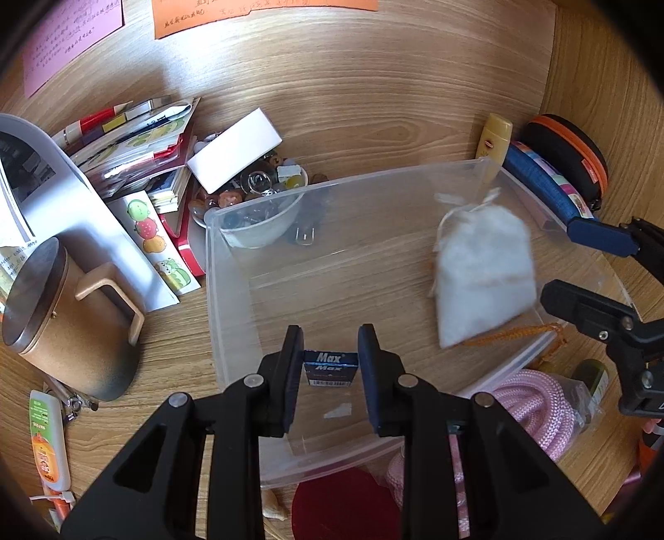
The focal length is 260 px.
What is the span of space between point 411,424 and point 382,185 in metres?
0.167

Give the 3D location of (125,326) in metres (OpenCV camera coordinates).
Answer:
(-0.167, 0.047, 0.152)

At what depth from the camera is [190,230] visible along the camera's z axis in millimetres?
182

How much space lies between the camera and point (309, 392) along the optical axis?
15.6 centimetres

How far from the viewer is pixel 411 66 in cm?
20.4

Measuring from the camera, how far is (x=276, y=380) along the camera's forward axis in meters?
0.081

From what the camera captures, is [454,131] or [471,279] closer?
[471,279]

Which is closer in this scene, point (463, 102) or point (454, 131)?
point (463, 102)

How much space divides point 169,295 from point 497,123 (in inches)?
16.45

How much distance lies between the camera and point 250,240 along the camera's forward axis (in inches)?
7.72

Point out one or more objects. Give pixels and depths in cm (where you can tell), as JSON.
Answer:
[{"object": "red pouch", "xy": [340, 502]}, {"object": "brown lidded mug", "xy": [67, 315]}, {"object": "white carton", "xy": [234, 155], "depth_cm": 16.9}, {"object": "small blue Max box", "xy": [330, 367], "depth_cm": 11.5}, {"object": "pink rope", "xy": [535, 398]}]

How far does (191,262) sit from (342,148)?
199 millimetres

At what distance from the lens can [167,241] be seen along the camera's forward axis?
160mm

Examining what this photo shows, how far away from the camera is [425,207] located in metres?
0.221

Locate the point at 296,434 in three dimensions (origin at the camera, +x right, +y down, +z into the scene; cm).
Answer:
(-2.3, 10.7, 13.8)

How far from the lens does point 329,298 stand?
0.664 ft

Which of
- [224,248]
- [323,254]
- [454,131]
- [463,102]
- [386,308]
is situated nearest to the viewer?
[224,248]

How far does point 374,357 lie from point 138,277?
0.185m
